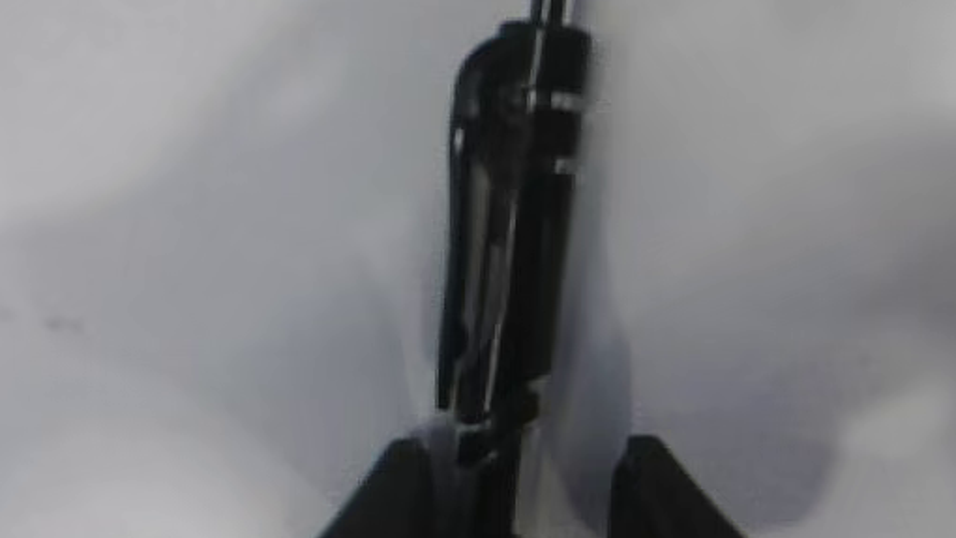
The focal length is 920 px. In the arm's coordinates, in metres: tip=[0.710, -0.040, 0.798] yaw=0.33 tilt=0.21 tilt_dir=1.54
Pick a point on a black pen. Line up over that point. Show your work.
Black pen: pixel (512, 310)
Spot straight below the gripper: (515, 466)
Error right in the image ≈ -0.001 m
Error up in the image ≈ 0.022 m
Image right, in the arm's axes = (cos(yaw), sin(yaw)) = (cos(0.33), sin(0.33)) = (0.946, 0.324)
Image up, in the arm's axes = (-sin(yaw), cos(yaw)) = (-0.324, 0.946)
Move = error right · image right + error up · image up = -0.001 · (0.946, 0.324) + 0.022 · (-0.324, 0.946) = (-0.008, 0.020) m
Target = tip + move = (0.710, -0.040) + (-0.008, 0.020) = (0.702, -0.020) m
Distance to move = √((-0.008)² + 0.020²) = 0.022 m
Lined up to begin with (within 0.02 m)? 0.022 ≥ 0.02, so no
